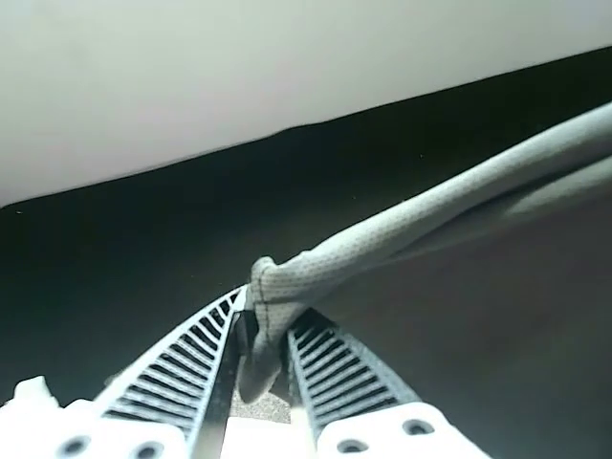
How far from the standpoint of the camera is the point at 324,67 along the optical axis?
16.92 inches

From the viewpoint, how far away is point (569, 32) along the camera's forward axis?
395mm

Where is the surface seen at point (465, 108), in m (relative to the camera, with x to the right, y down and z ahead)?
(0.157, -0.105, 0.403)

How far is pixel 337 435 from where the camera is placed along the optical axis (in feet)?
0.241

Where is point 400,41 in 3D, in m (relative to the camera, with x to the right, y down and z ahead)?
(0.099, -0.171, 0.414)

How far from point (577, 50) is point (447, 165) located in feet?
0.541

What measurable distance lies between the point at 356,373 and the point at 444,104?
372 mm

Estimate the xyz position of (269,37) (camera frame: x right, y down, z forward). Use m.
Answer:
(-0.026, -0.181, 0.427)

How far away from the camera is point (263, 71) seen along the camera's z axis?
437 millimetres

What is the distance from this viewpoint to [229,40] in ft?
1.407

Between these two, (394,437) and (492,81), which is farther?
(492,81)

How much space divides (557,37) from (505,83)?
6.2 cm

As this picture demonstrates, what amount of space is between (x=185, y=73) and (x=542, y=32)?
0.342 metres

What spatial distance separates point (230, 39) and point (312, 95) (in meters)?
0.096

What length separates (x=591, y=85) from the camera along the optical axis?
0.376 m

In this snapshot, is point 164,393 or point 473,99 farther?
point 473,99

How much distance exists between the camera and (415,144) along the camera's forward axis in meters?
0.401

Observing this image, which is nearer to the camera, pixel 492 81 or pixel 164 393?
pixel 164 393

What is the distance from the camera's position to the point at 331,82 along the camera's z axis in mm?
436

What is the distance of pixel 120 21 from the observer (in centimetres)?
42.9

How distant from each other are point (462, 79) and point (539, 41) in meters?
0.073
